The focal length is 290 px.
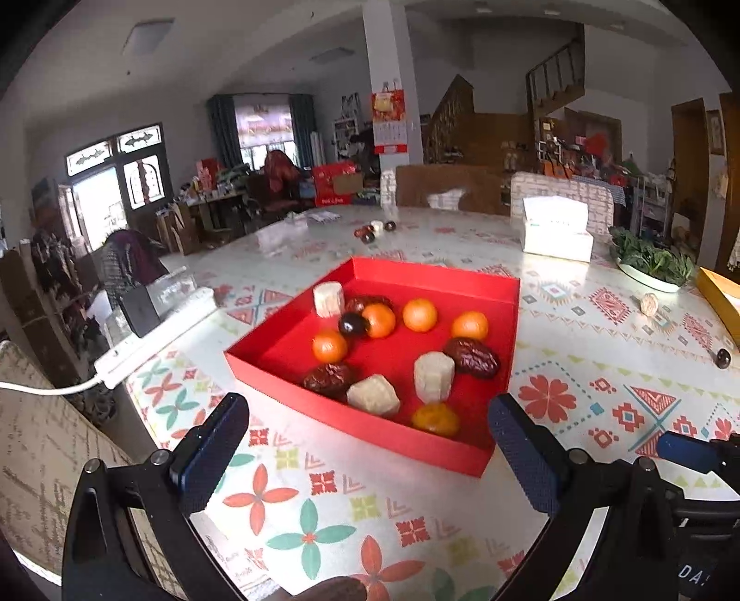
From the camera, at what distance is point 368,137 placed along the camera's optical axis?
2575 millimetres

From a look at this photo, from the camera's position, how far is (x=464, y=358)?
217 millimetres

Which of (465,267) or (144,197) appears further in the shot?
(144,197)

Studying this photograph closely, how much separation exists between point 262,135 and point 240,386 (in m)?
6.58

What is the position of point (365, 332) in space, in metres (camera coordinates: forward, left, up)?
(0.262, 0.003, -0.019)

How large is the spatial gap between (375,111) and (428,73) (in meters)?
2.43

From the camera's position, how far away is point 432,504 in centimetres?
14.0

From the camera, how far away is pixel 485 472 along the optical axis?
152mm

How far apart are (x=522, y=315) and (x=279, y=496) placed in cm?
30.1

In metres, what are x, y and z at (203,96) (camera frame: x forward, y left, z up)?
(3.607, 3.204, 4.162)

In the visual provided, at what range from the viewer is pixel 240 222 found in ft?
11.35

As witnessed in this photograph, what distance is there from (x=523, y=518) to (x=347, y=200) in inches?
114.62

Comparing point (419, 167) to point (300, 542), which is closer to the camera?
point (300, 542)

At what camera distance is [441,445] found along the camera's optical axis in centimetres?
14.7

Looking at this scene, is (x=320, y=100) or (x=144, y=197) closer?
(x=144, y=197)

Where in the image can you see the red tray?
[504,361]

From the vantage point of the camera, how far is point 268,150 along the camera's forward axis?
5.28 metres

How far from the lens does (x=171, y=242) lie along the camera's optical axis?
144.54 inches
